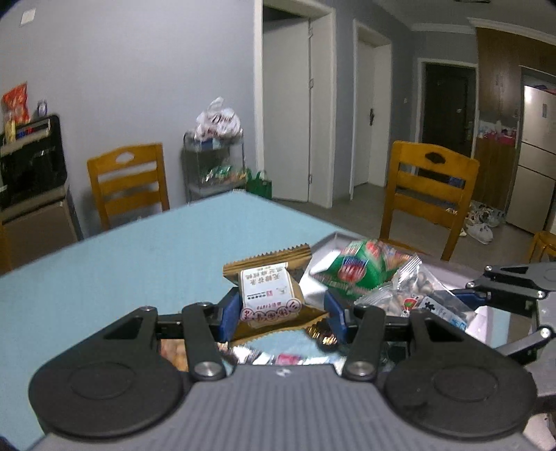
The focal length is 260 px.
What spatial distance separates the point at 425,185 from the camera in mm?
1042

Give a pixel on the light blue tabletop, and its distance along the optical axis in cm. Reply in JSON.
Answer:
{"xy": [146, 249], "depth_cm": 50.9}

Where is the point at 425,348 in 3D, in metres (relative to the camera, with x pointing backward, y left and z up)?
(-0.064, -0.044, -0.036)

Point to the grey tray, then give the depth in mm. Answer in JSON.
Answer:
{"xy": [330, 243], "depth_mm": 483}

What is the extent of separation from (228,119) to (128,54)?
760 millimetres

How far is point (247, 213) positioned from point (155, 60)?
4.127ft

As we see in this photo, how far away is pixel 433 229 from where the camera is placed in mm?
2216

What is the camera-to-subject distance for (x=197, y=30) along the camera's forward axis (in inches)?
47.52

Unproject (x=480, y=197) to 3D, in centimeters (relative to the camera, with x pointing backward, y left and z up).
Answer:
(-268.8, -267.0, 47.0)

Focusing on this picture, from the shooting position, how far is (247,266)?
0.164 metres

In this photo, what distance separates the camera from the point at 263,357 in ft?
0.935

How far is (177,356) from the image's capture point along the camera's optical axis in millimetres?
235

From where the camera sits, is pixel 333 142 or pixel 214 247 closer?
pixel 214 247

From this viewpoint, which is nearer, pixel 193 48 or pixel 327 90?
pixel 193 48

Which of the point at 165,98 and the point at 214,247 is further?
the point at 165,98

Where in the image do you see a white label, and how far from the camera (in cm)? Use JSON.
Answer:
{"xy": [269, 291], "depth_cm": 14.2}

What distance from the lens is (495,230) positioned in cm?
218.1

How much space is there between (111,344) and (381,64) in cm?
382.5

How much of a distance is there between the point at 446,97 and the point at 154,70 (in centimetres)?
390.1

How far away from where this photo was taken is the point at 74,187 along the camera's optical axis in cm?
108.8
